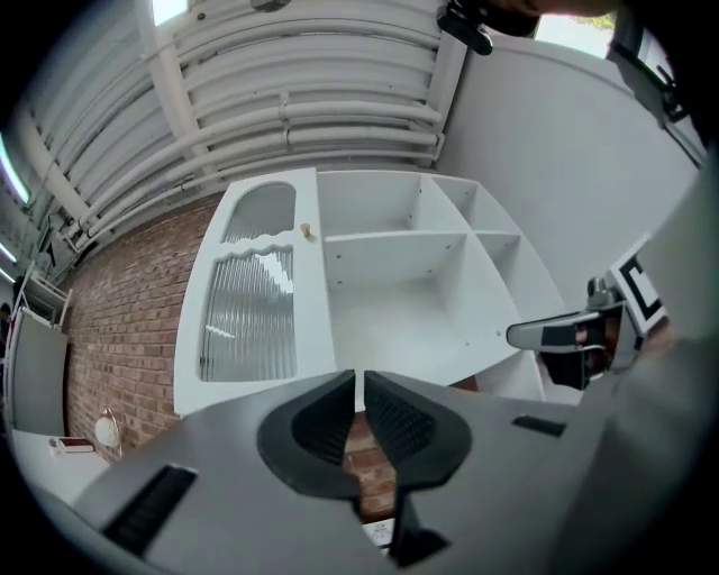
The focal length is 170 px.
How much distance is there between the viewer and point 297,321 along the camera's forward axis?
255mm

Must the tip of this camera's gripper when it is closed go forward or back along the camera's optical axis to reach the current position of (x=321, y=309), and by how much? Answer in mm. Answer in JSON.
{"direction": "forward", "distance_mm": 156}

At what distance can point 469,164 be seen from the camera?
0.94 metres

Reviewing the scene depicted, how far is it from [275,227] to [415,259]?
15.32 inches

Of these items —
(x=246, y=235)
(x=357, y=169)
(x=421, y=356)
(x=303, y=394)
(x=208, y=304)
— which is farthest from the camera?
(x=357, y=169)

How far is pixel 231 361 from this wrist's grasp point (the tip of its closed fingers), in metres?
0.25

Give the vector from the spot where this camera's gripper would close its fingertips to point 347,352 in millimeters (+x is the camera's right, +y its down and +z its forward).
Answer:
(-41, 141, 374)

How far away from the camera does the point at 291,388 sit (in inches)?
3.05

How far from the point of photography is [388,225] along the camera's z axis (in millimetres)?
737

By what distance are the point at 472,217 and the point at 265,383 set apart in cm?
94.0

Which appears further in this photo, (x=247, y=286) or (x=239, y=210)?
(x=239, y=210)

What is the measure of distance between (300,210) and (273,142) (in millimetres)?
880

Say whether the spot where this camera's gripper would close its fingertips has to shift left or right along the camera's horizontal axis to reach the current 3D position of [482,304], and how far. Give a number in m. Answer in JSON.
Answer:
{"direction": "right", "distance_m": 0.324}

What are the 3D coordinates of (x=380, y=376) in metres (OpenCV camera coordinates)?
(0.013, 0.054, 0.094)

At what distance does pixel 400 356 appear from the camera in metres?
0.49

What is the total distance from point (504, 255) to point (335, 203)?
0.70 m

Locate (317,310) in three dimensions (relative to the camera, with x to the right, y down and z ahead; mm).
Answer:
(-66, 38, 265)

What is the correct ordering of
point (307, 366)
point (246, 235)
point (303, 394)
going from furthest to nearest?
point (246, 235)
point (307, 366)
point (303, 394)

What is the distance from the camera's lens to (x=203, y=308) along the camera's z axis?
255mm

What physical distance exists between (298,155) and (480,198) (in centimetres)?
110.0

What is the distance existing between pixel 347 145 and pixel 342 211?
0.72 m

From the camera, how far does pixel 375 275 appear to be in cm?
53.3

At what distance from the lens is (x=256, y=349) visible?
238mm

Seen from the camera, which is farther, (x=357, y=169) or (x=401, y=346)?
(x=357, y=169)

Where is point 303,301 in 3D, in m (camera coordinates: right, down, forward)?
(-0.090, 0.024, 0.271)

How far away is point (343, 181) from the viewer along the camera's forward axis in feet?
1.77

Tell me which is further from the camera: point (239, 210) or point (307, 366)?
point (239, 210)
